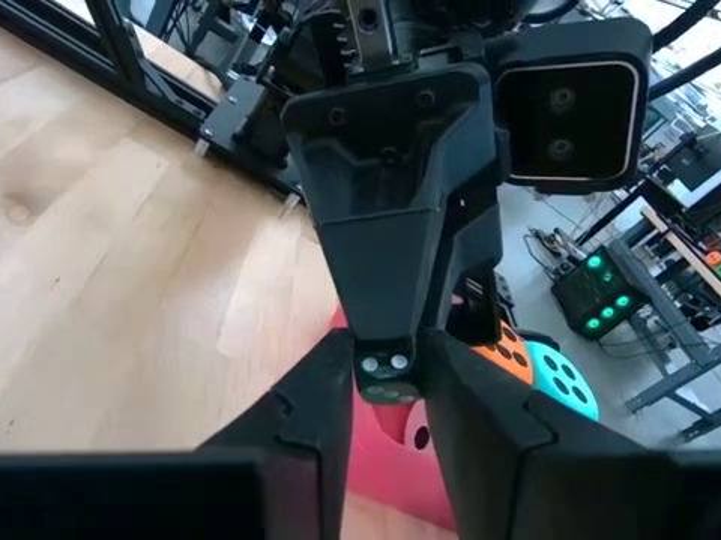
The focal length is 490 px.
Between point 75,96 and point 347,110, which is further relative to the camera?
point 75,96

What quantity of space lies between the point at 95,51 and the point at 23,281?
294mm

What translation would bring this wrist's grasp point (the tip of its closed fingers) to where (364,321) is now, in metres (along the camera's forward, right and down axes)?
(0.009, -0.006, -0.005)

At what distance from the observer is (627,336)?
3.454m

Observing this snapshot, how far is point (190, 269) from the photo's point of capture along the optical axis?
0.369 meters

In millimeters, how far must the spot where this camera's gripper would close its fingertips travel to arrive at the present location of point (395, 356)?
5

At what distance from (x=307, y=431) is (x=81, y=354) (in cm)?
26.0

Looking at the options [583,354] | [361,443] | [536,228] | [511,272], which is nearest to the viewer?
[361,443]

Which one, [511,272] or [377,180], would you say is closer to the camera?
[377,180]

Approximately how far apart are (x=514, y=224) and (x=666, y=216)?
108.4 centimetres

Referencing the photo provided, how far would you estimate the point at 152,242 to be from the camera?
0.365 m

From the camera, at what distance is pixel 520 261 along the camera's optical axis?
12.005ft

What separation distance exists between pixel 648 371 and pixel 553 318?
32.65 inches

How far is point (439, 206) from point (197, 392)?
0.741 feet

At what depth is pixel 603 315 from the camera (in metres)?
3.268

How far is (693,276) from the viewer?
11.193ft

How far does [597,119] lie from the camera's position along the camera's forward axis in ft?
0.591

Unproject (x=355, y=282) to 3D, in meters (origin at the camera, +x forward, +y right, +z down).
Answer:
(0.124, -0.001, 0.003)

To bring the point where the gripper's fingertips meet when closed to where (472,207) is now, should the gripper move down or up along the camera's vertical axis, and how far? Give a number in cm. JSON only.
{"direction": "up", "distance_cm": 3.7}

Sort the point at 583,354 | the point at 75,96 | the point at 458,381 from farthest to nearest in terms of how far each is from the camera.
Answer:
the point at 583,354, the point at 75,96, the point at 458,381

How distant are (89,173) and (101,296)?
125 mm

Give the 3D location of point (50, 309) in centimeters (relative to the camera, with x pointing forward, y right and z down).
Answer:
(27.9, -18.1, 2.3)

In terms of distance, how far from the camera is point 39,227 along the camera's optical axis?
31.3cm

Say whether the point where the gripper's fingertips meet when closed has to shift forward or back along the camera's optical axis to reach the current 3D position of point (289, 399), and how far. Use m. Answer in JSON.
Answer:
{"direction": "back", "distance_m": 0.039}

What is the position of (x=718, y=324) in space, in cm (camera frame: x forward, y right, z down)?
(297.3, 214.9, 32.9)

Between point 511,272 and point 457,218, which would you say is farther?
point 511,272

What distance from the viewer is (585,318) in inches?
130.35
